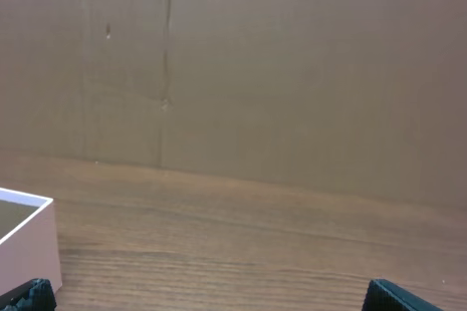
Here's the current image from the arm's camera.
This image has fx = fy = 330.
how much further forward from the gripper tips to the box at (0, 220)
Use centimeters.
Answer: roughly 19.9 cm
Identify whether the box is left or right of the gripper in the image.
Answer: left
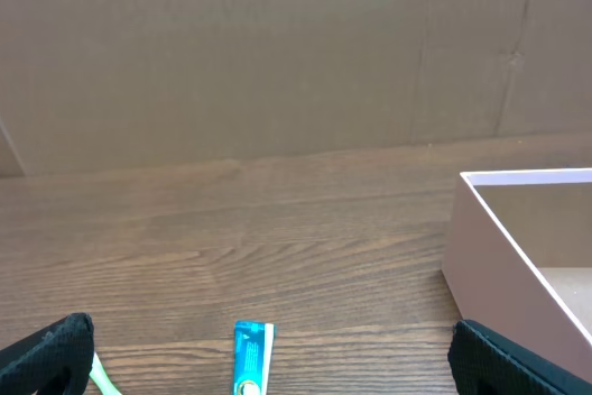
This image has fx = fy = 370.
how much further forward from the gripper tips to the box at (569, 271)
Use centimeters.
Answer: roughly 19.9 cm
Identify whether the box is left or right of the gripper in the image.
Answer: right
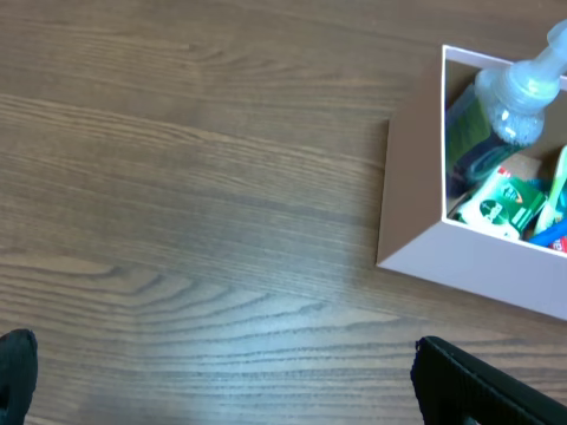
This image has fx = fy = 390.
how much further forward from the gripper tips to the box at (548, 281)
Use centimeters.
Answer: roughly 17.1 cm
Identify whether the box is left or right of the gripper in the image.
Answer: right
